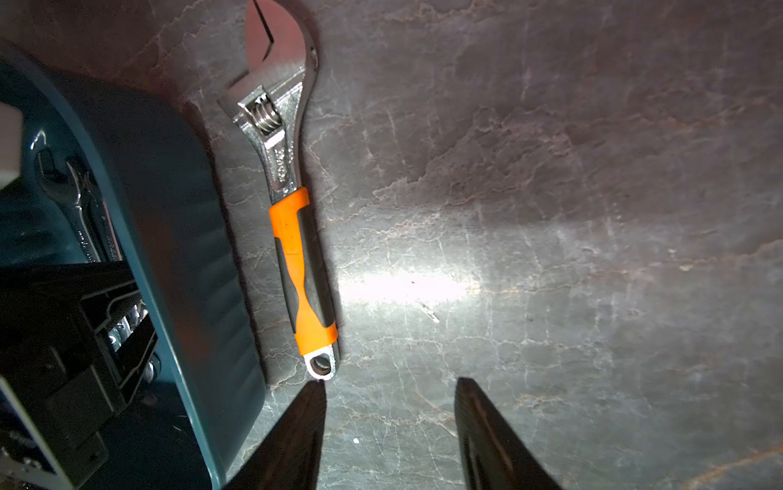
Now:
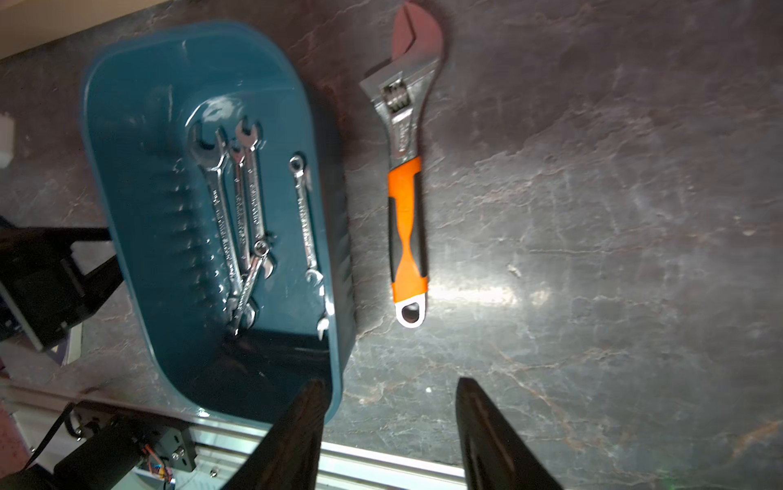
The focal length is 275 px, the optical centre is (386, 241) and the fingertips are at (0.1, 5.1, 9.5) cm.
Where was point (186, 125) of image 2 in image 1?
[30, 155]
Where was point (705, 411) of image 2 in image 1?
[647, 457]
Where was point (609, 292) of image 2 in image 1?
[537, 335]
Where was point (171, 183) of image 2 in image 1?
[14, 229]
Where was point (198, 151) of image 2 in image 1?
[50, 185]
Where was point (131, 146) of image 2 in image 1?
out of view
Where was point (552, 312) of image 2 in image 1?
[478, 358]
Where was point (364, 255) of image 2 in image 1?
[265, 299]
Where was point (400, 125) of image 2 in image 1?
[274, 150]
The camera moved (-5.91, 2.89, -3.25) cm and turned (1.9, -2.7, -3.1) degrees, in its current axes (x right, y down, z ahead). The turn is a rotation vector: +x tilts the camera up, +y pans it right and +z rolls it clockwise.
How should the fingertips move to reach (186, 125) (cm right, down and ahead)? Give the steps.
Same point in image 1: (30, 155)
Lens distortion: small
Corrected for the turn = (30, 155) rotated by (-1.9, 2.7, 3.1) degrees = (71, 152)
Parallax in x = 71 − 186 = -115 px
Pixels from centre = 71 − 386 = -315 px
Depth = (focal length × move right − pixels from centre × move ahead) / parallax = (275 × (-5.91) − (-315) × (-3.25)) / (-115) = (-1625.25 − 1023.75) / (-115) = -2649 / (-115) = 23.0 cm
Right of the camera ≈ -16.8 cm
Down from the camera ≈ -9.0 cm
From the fingertips = (right, down, depth) − fingertips = (-16.8, -9.0, 23.0) − (0.1, 5.1, 9.5) = (-16.9, -14.1, 13.5) cm
Would closing now pinch that exact spot? no
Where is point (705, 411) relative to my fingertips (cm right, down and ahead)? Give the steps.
Same point in image 1: (647, 457)
Lens distortion: small
Corrected for the turn = (647, 457) rotated by (-1.9, 2.7, 3.1) degrees = (668, 499)
Parallax in y = 499 − 411 = 88 px
Pixels from centre = 499 − 241 = 258 px
Depth = (focal length × move down − pixels from centre × move ahead) / parallax = (275 × 2.89 − 258 × (-3.25)) / 88 = (794.75 − (-838.5)) / 88 = 1633.25 / 88 = 18.6 cm
Right of the camera ≈ 21.6 cm
Down from the camera ≈ 10.8 cm
From the fingertips = (right, down, depth) − fingertips = (21.6, 10.8, 18.6) − (0.1, 5.1, 9.5) = (21.5, 5.7, 9.1) cm
Would closing now pinch that exact spot? no
